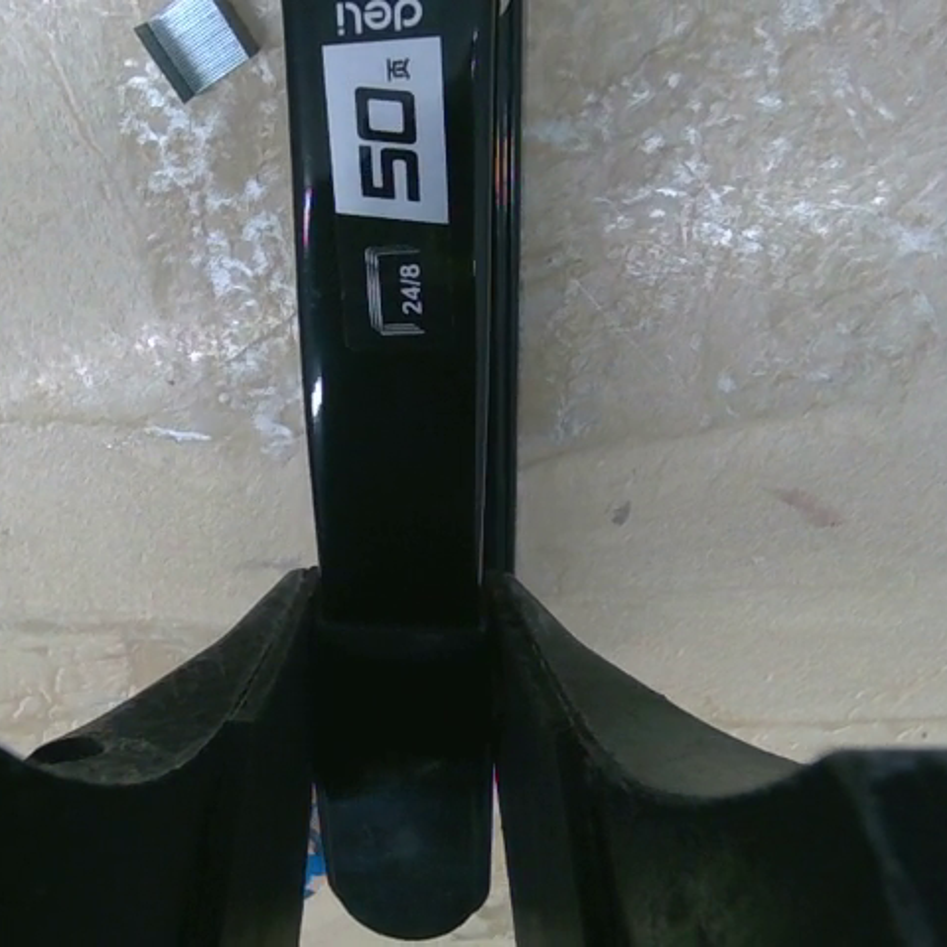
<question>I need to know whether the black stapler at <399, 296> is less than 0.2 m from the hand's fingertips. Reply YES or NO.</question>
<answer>YES.</answer>
